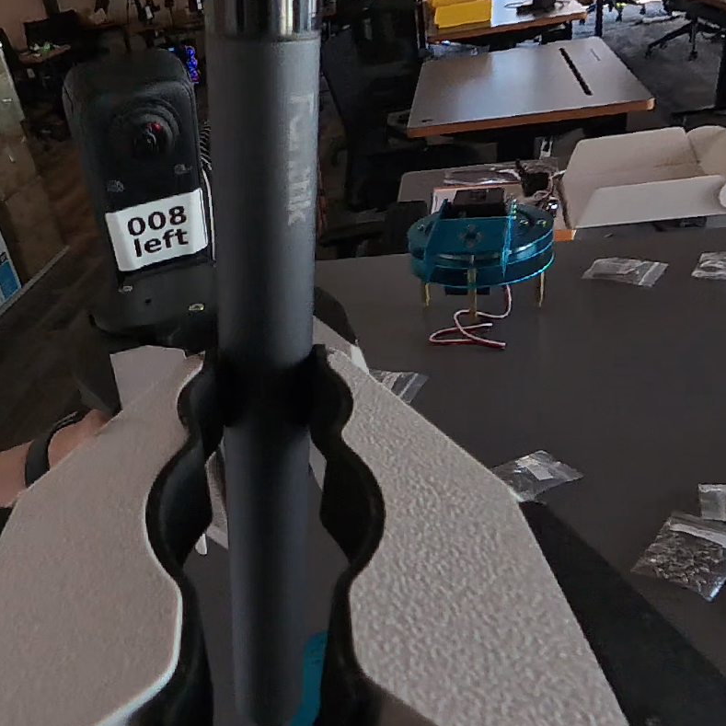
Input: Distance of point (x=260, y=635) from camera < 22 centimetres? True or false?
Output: true
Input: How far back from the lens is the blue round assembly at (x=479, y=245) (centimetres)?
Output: approx. 60.1 centimetres
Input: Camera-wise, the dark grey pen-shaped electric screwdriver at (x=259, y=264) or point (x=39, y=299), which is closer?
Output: the dark grey pen-shaped electric screwdriver at (x=259, y=264)
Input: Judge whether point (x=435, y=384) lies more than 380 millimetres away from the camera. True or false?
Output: true
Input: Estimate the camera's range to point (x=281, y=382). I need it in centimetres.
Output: approx. 12.9 centimetres
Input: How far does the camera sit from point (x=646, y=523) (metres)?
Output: approx. 0.434 metres
